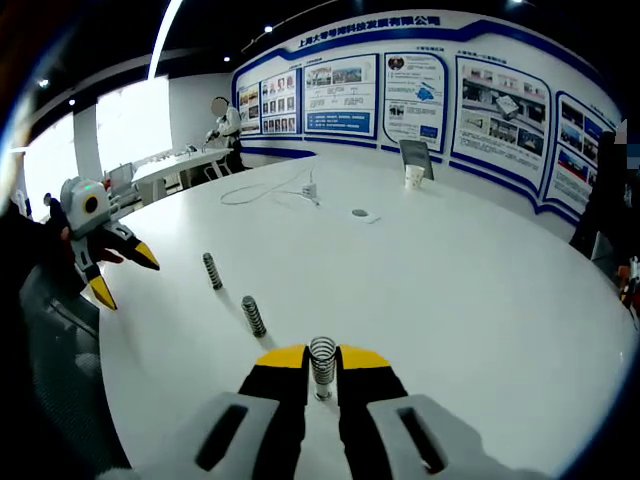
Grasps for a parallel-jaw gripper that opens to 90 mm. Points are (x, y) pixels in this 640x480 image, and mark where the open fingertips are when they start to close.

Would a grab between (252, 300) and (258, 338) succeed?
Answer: Yes

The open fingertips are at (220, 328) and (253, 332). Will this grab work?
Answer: No

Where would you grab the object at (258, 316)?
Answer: [[237, 337], [269, 301]]

